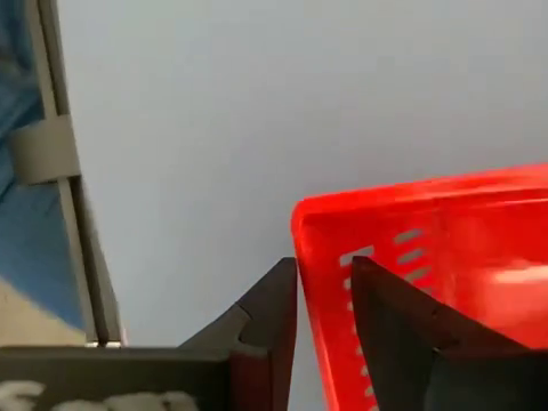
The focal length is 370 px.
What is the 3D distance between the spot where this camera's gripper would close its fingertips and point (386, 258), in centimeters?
2.8

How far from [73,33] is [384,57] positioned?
14.3 cm

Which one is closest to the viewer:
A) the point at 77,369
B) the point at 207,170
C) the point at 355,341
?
the point at 77,369

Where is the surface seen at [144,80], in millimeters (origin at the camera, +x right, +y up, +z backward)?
(-59, 57, -170)

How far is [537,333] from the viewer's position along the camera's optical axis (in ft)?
0.44

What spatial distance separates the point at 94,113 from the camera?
0.18 metres

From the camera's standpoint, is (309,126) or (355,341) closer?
(355,341)

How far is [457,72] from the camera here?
135mm

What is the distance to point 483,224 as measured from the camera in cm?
13.4

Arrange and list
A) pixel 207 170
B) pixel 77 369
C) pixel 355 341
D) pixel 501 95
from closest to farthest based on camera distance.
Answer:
pixel 77 369
pixel 355 341
pixel 501 95
pixel 207 170

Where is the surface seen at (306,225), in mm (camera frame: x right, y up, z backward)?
(9, -5, -101)

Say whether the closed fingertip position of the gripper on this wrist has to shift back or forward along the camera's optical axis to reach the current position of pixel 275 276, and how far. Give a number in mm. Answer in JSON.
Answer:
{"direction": "back", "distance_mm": 20}

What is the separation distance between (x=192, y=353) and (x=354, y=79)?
13.4cm

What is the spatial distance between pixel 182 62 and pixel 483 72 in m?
0.12

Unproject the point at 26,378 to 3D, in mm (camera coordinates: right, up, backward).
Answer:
(-24, -17, -36)

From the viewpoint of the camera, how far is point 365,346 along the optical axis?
9.0cm

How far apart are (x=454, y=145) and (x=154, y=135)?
129mm

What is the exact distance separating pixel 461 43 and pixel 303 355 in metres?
0.14

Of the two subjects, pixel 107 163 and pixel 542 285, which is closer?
pixel 542 285

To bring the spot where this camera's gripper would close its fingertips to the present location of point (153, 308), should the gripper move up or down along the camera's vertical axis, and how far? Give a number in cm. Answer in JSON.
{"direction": "down", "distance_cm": 3.2}

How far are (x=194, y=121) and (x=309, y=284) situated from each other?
99 millimetres

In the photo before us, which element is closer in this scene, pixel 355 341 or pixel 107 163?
pixel 355 341

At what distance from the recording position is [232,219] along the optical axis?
0.547ft

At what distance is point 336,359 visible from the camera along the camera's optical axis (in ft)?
0.34

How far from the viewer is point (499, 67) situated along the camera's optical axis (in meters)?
0.13

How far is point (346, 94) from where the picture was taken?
0.15m

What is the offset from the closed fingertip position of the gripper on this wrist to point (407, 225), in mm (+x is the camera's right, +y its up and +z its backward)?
(33, 12, -23)
